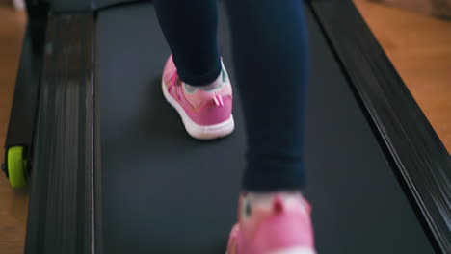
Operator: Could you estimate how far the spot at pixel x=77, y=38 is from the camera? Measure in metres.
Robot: 1.334 m.
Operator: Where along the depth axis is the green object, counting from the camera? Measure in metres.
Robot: 1.198 m.
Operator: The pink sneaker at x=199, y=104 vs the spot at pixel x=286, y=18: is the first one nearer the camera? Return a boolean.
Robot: False
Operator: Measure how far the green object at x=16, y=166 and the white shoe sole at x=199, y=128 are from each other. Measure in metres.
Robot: 0.294 m.
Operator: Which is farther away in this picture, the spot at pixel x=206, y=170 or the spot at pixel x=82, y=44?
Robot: The spot at pixel x=82, y=44.
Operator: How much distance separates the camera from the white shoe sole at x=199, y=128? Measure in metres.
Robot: 1.159 m.
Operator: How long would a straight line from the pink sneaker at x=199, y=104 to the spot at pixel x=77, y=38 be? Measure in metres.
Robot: 0.321 m.
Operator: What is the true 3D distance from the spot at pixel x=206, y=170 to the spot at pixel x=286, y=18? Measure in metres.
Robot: 0.379 m.
